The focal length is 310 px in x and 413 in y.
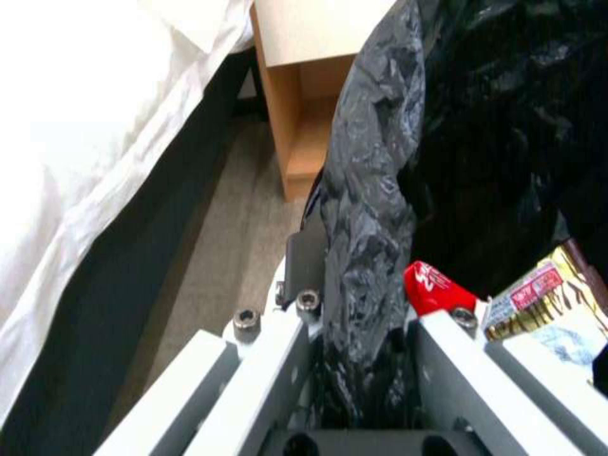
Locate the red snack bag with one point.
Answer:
[437, 292]

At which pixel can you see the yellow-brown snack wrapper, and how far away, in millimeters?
(544,304), 215 millimeters

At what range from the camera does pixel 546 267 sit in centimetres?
21.5

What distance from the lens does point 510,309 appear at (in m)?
0.229

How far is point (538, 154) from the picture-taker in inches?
7.52

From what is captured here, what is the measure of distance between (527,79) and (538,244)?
0.097m

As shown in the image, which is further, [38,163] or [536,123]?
[38,163]

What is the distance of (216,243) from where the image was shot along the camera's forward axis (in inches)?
31.47

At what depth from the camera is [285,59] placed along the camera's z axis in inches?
24.72

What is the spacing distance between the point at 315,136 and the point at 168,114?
0.515 meters

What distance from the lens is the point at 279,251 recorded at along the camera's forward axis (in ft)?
2.437

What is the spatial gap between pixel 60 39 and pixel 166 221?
0.821 feet

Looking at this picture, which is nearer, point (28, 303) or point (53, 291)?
point (28, 303)

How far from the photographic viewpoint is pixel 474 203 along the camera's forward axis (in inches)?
8.47

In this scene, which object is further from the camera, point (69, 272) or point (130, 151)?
point (130, 151)

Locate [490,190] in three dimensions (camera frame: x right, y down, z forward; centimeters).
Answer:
(12.8, -1.9, 21.0)

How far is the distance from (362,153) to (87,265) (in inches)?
13.89

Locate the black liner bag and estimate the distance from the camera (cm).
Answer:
(373, 209), 8.9 cm

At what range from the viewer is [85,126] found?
0.281m

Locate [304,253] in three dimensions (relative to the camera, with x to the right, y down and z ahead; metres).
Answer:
(0.001, 0.007, 0.118)
